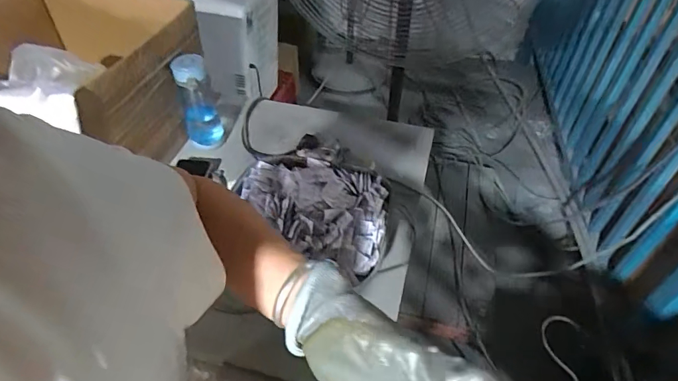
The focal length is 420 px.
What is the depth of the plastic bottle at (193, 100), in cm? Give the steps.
Endpoints: (185, 53), (209, 147)
Real size ~ 22.0 cm
Size in the image = sqrt((209 - 185)**2 + (147 - 53)**2) = 97 px
Distance from the camera = focal length * real size / size in the image = 420 * 22.0 / 97 = 95.3 cm
